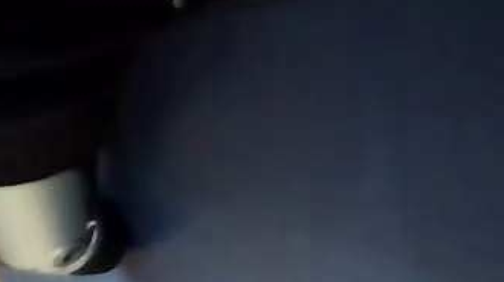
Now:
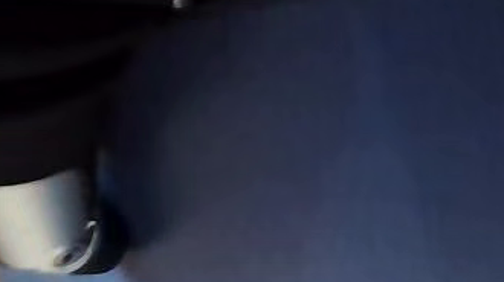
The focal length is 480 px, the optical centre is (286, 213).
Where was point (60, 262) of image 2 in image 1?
on the gripper
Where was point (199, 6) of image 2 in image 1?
on the gripper
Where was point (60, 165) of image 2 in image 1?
on the gripper
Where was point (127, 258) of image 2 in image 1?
on the gripper
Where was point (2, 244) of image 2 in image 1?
on the gripper
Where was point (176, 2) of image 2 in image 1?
on the gripper
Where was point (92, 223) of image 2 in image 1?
on the gripper
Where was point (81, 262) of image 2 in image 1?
on the gripper
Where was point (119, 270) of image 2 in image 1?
on the gripper
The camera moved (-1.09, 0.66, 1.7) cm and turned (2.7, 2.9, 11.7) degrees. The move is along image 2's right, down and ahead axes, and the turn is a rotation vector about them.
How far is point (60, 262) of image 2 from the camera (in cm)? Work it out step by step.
In image 1: it moves with the camera, so can't triangulate
Estimated depth ≈ 9.5 cm
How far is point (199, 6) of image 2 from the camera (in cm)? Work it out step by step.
In image 1: it moves with the camera, so can't triangulate
Estimated depth ≈ 6.4 cm
